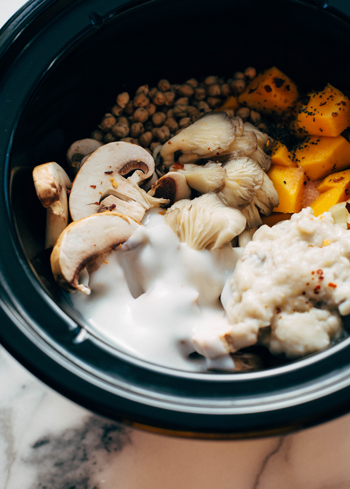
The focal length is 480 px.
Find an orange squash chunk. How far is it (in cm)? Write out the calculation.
Pixel: (270, 93)
Edge pixels: (238, 97), (297, 89)
Size in pixels = √((297 − 238)² + (97 − 89)²) = 60 px
Real size ≈ 4.1 cm
Distance from the camera = focal length × real size / size in pixels = 480 × 4.1 / 60 = 32.8 cm
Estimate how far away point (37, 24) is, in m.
0.29
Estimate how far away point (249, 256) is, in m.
0.27
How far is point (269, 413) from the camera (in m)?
0.22
